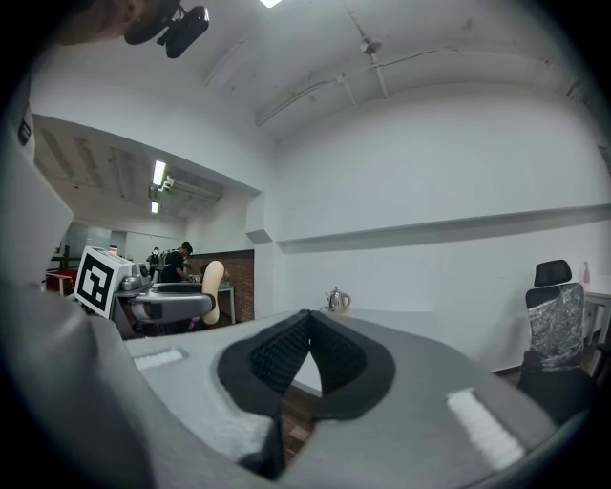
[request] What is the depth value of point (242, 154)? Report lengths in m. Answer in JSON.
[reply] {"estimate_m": 1.46}
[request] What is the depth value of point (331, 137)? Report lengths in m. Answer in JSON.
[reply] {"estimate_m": 1.41}
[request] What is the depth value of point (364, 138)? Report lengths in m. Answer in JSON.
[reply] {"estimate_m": 1.20}
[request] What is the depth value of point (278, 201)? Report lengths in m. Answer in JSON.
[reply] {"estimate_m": 1.72}
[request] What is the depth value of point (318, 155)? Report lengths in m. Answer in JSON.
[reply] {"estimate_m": 1.48}
